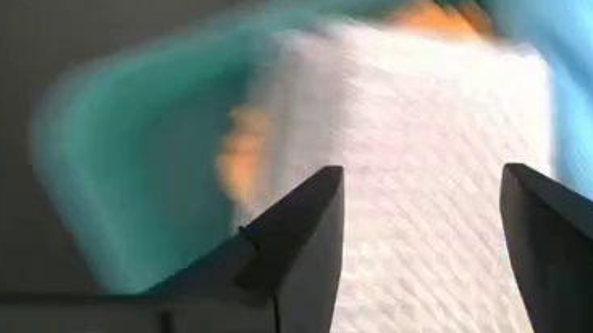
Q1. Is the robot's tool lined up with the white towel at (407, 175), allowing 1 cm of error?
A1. no

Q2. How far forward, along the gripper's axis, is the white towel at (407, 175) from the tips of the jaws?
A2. I'd say 2 in.

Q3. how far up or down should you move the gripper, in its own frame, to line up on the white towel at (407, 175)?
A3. It's 1 in down.

